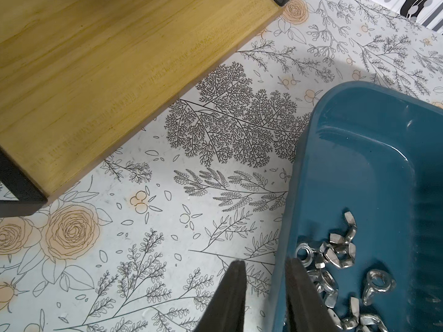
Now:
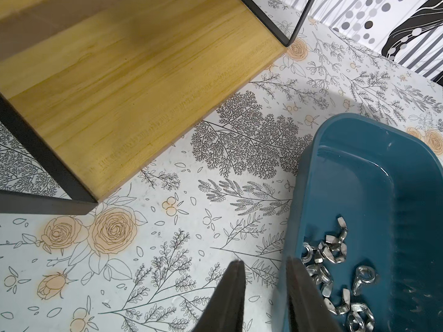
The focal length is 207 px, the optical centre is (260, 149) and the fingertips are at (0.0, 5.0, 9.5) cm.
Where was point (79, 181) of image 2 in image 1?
[24, 175]
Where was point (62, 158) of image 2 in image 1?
[4, 148]
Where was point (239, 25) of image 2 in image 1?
out of view
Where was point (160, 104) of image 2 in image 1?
[125, 80]
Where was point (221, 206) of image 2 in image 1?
[202, 201]
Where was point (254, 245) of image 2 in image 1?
[243, 247]
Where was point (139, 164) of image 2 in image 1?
[99, 153]
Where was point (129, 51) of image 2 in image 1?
[85, 16]
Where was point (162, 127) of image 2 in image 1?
[127, 108]
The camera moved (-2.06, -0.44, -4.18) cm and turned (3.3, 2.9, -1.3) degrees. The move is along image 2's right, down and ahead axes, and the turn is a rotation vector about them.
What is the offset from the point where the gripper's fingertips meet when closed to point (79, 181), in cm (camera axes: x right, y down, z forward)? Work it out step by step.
Match in image 1: (24, 175)
Lens distortion: small
Corrected for the turn = (24, 175) rotated by (-3.3, -2.9, 1.3) degrees = (-5, 183)
Parallax in x = -5 - 79 = -84 px
Pixels from centre = -5 - 260 = -265 px
Depth = (focal length * move right - pixels from centre * move ahead) / parallax = (207 * (-2.06) - (-265) * (-4.18)) / (-84) = (-426.42 - 1107.7) / (-84) = -1534.12 / (-84) = 18.3 cm
Right of the camera ~ -16.1 cm
Down from the camera ~ 2.6 cm
Offset = (right, down, depth) - fingertips = (-16.1, 2.6, 18.3) - (0.0, 5.0, 9.5) = (-16.1, -2.4, 8.8) cm
If I closed now, would that point be between the fingertips? no
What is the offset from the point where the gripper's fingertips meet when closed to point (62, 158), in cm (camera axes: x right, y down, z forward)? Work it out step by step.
Match in image 1: (4, 148)
Lens distortion: small
Corrected for the turn = (4, 148) rotated by (-3.3, -2.9, 1.3) degrees = (-25, 154)
Parallax in x = -25 - 62 = -87 px
Pixels from centre = -25 - 260 = -285 px
Depth = (focal length * move right - pixels from centre * move ahead) / parallax = (207 * (-2.06) - (-285) * (-4.18)) / (-87) = (-426.42 - 1191.3) / (-87) = -1617.72 / (-87) = 18.6 cm
Right of the camera = (x - centre x) * depth / focal length = (62 - 260) * 18.6 / 207 = -17.8 cm
Down from the camera = (y - centre y) * depth / focal length = (158 - 149) * 18.6 / 207 = 0.8 cm
Offset = (right, down, depth) - fingertips = (-17.8, 0.8, 18.6) - (0.0, 5.0, 9.5) = (-17.8, -4.2, 9.1) cm
If I closed now, would that point be between the fingertips? no
